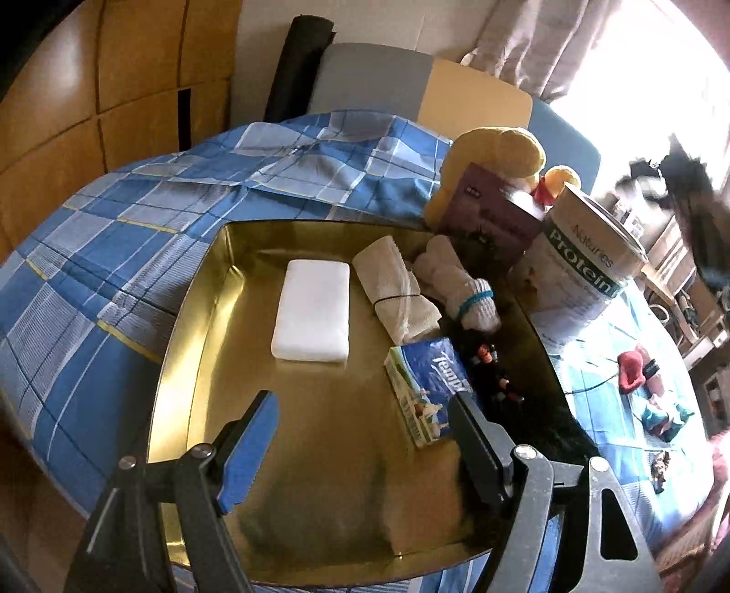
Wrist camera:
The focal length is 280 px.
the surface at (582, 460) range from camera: 12.3 centimeters.
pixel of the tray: (200, 319)
